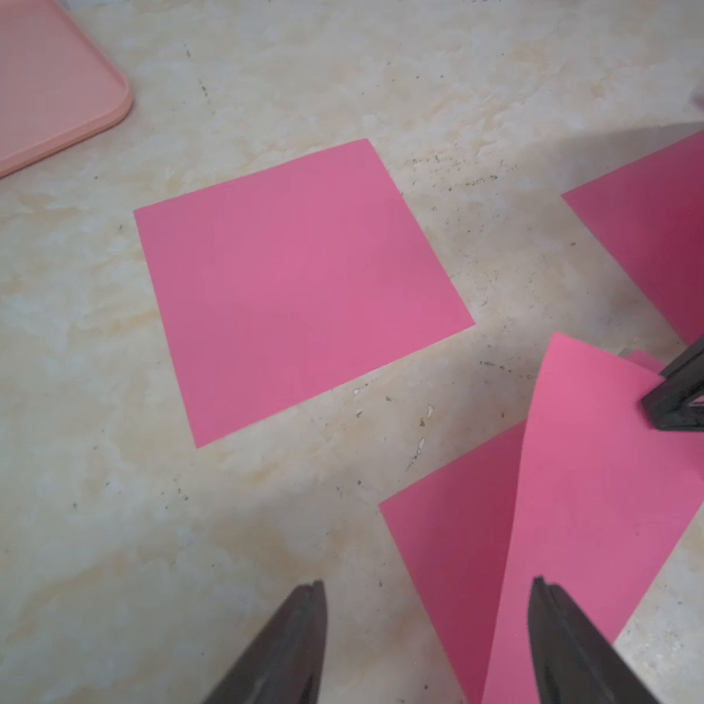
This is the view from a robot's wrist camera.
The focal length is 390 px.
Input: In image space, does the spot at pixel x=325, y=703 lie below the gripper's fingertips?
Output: Yes.
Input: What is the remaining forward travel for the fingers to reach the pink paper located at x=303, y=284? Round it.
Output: About 0.20 meters.
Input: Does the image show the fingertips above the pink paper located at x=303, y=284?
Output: No.
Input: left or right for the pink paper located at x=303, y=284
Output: Left.
